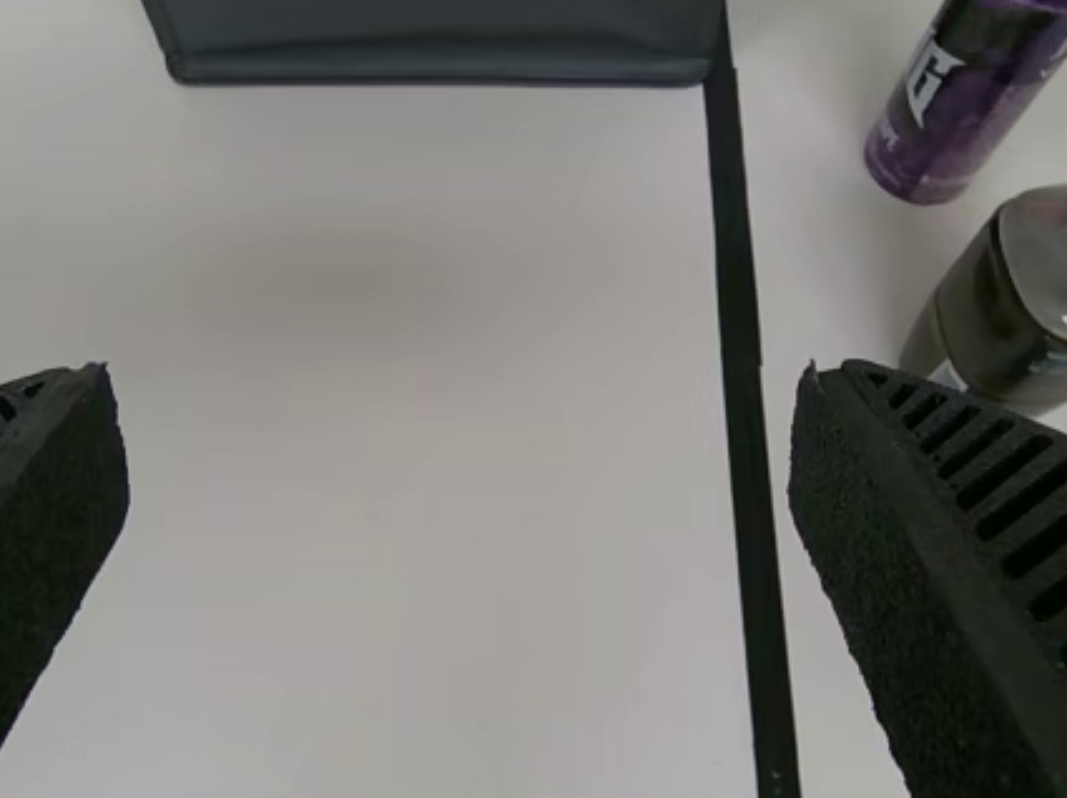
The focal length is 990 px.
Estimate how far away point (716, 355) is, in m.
0.47
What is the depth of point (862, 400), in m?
0.10
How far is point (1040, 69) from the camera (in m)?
0.41
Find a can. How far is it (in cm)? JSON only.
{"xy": [995, 51], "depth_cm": 40.8}
